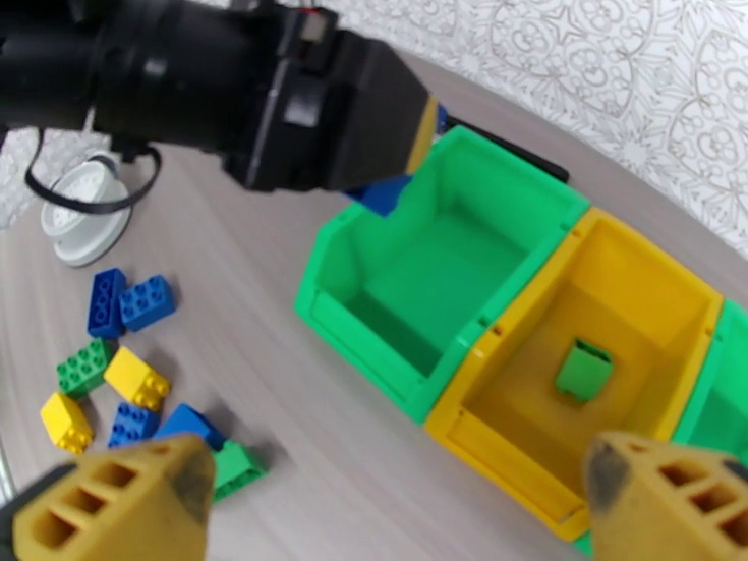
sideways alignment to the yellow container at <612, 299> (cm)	right: 16
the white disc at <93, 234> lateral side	left
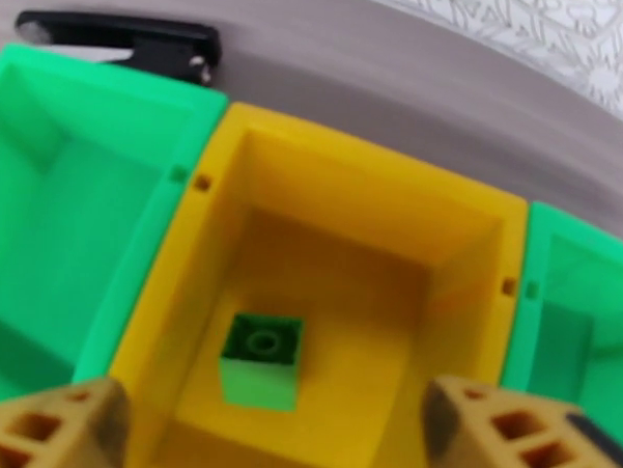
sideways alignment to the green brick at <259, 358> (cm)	left: 1
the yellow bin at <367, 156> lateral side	right
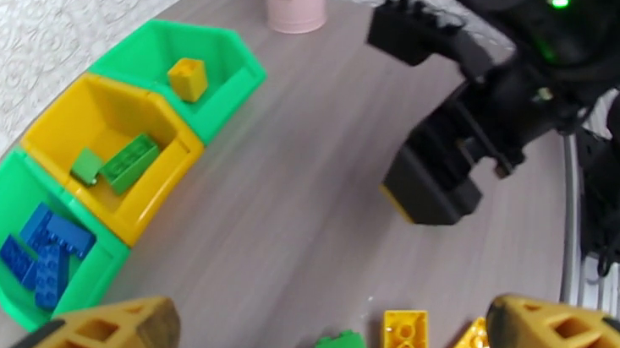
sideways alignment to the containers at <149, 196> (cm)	left: 15
